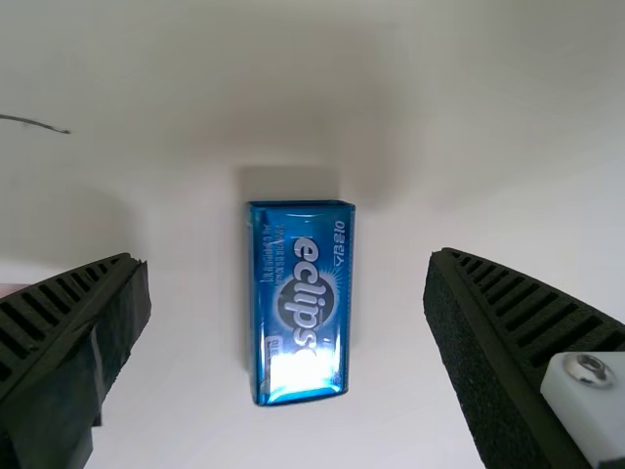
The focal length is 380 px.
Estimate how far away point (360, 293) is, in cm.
16.0
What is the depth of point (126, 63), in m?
0.120
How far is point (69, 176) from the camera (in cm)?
12.3
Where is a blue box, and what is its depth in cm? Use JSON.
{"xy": [300, 239], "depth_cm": 12.8}
